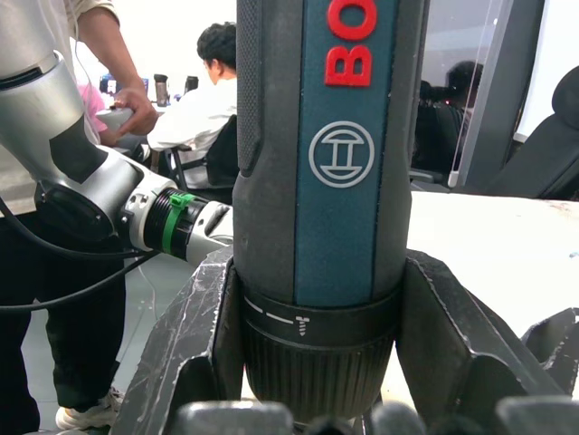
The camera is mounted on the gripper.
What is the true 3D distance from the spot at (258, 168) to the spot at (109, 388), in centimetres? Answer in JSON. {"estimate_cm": 109.8}
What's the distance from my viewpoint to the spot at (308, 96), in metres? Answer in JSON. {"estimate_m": 0.061}
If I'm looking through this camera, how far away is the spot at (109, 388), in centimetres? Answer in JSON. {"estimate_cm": 94.2}
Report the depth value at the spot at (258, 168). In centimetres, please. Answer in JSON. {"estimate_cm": 6.7}
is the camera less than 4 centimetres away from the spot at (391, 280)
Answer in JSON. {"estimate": false}
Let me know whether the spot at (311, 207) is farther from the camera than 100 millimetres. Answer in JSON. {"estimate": false}
